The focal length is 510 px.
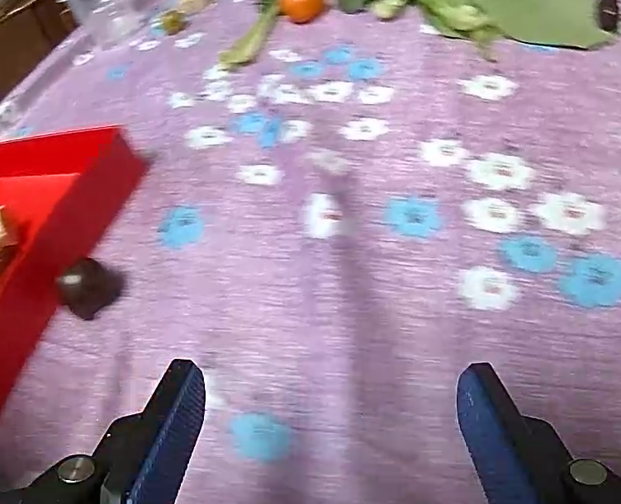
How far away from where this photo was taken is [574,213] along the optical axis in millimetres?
177

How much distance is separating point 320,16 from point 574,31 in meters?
0.186

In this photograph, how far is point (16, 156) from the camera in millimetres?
318

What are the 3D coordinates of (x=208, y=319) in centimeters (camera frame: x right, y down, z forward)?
(-4.0, 2.7, 19.5)

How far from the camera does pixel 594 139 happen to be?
198mm

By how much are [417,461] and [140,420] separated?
85mm

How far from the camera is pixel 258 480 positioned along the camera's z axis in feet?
0.485

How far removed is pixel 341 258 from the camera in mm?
196

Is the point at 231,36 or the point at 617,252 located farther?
the point at 231,36

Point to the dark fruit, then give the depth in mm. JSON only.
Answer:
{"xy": [87, 286], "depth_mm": 208}

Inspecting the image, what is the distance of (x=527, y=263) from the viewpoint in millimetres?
171

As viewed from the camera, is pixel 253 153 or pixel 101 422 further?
pixel 253 153

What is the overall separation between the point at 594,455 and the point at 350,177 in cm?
15.2

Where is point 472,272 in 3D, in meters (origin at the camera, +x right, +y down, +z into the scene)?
(0.058, 0.008, 0.175)

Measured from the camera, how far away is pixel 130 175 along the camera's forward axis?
0.883 feet

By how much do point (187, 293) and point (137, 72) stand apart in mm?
267

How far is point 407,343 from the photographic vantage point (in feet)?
0.541

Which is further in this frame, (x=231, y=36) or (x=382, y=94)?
(x=231, y=36)
